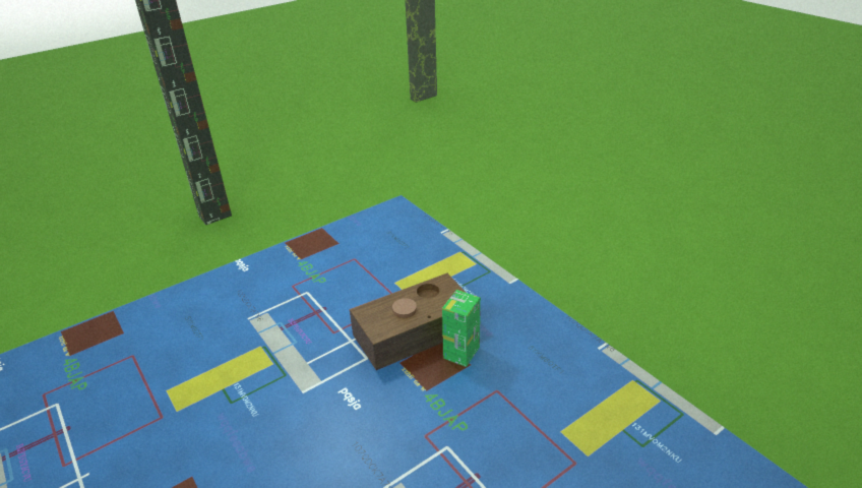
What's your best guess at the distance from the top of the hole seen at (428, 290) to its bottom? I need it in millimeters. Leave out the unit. 11
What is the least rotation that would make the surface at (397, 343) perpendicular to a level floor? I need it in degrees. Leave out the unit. 0
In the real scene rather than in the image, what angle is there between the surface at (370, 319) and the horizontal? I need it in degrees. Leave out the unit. 0
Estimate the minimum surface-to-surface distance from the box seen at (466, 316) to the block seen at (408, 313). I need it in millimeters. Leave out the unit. 5
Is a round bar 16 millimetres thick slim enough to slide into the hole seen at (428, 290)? yes
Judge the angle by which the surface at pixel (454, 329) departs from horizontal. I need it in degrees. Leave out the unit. 90
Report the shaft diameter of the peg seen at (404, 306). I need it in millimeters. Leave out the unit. 34
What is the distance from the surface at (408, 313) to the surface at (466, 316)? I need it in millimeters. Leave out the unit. 98
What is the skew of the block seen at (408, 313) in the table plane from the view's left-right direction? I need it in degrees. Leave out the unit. 29
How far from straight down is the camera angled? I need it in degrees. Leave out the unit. 54
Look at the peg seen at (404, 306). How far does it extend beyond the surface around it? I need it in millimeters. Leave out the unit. 7
